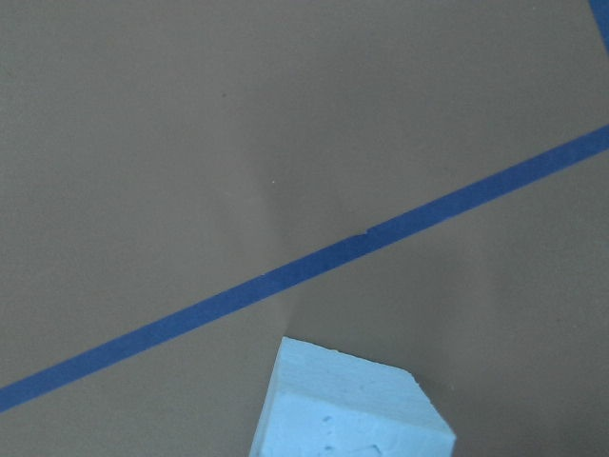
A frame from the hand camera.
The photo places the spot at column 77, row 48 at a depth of 183 mm.
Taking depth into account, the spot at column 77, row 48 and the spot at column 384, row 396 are 184 mm apart.
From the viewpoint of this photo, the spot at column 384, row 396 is 154 mm away.
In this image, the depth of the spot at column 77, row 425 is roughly 191 mm.
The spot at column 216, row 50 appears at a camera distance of 184 mm.
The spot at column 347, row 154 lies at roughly 187 mm from the camera.
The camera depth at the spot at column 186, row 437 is 192 mm.
